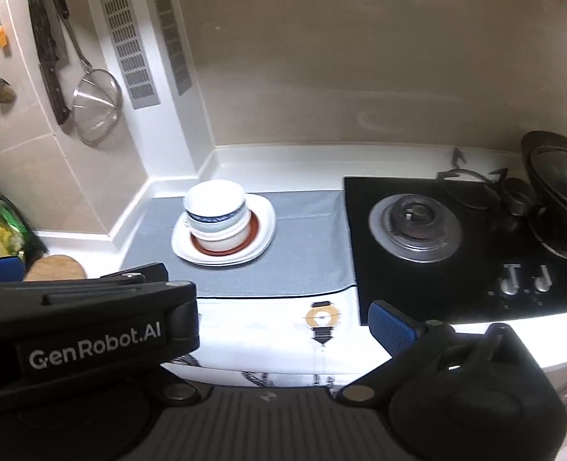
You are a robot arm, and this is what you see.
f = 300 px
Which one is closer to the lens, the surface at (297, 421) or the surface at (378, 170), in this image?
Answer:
the surface at (297, 421)
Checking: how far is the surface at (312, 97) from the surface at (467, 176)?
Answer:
roughly 45.9 cm
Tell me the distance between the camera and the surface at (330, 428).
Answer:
roughly 4.7 cm
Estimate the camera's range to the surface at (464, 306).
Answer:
roughly 46.2 cm
